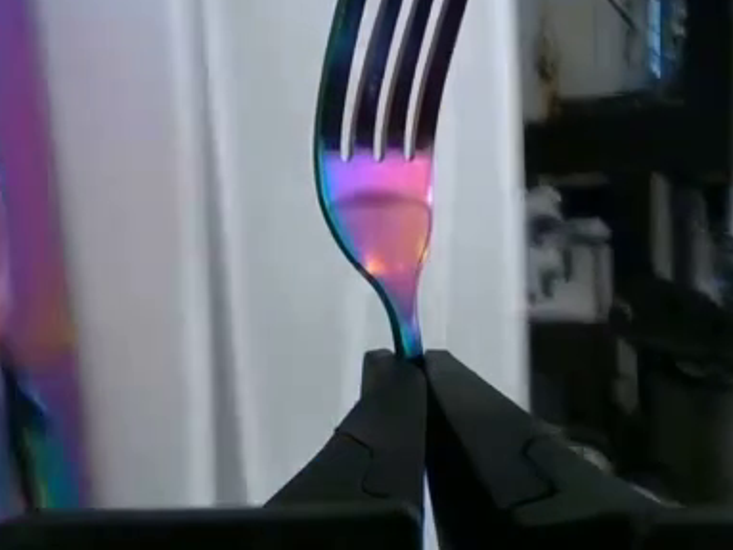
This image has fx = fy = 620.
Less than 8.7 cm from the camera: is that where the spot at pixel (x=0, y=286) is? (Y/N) N
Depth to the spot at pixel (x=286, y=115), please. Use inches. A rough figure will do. 8 in
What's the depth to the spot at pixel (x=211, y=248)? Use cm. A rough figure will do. 17 cm
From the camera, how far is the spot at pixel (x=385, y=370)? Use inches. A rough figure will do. 4 in
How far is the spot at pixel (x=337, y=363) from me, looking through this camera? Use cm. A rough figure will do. 23 cm
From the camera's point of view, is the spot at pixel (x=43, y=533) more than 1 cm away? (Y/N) Y
